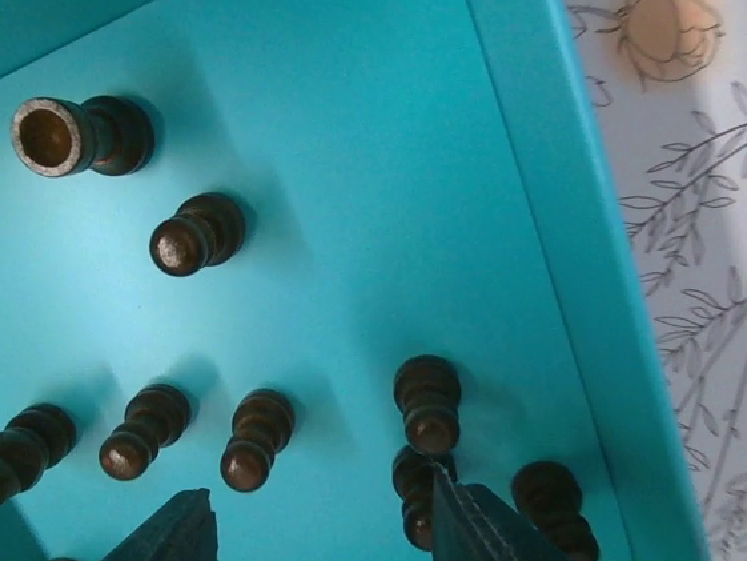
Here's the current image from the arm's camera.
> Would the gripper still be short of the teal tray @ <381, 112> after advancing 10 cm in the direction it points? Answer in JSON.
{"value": false}
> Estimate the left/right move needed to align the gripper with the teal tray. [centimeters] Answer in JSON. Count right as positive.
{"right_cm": 0.9}
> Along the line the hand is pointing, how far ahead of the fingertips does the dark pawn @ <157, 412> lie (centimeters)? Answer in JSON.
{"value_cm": 4.2}
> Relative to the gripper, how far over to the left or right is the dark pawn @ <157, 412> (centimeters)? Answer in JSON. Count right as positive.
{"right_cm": -4.3}
